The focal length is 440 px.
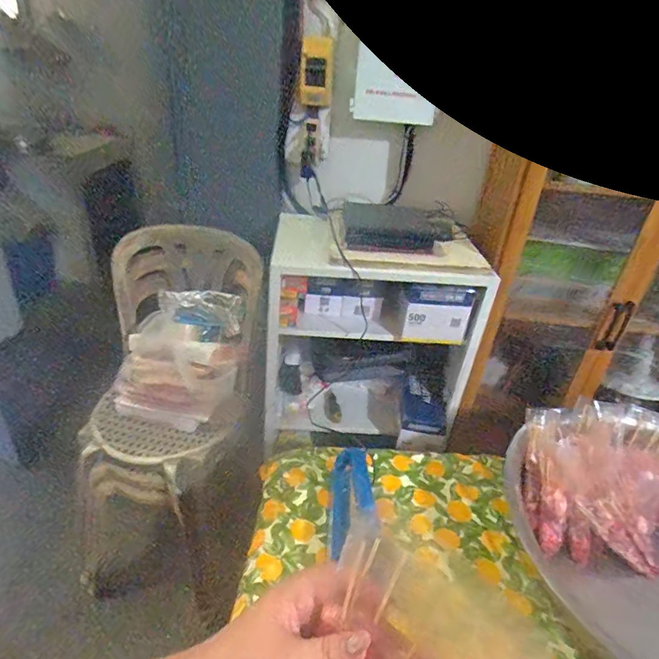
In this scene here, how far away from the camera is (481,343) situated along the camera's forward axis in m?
1.04

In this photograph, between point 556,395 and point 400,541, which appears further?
point 556,395

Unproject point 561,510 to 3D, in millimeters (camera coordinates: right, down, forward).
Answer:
(419, 327, 797)

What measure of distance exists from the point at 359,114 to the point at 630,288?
0.73 meters

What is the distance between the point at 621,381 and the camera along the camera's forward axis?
43.87 inches

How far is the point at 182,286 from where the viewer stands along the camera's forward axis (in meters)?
1.29

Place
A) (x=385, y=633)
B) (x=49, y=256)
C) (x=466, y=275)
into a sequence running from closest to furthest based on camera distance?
(x=385, y=633)
(x=466, y=275)
(x=49, y=256)

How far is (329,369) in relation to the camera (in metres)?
1.24

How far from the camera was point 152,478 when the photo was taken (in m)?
1.10

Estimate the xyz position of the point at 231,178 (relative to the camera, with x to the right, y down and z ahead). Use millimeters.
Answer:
(-275, -421, 1236)

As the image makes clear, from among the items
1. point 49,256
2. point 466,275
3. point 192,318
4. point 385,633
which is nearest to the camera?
point 385,633

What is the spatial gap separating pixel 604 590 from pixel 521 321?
2.047 feet

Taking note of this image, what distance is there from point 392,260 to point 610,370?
0.63 metres

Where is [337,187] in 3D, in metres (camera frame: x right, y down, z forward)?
(0.020, -0.375, 1.168)

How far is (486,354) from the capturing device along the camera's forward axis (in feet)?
3.46

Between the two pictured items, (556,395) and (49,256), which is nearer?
(556,395)

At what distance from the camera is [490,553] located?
824mm

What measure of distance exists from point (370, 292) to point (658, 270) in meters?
0.63

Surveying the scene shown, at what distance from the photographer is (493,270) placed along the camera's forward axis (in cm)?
94.5

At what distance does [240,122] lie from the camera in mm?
1142

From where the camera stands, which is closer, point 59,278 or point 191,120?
point 191,120

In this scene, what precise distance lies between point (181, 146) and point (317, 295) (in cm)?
54.0

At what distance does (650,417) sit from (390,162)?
0.83 metres
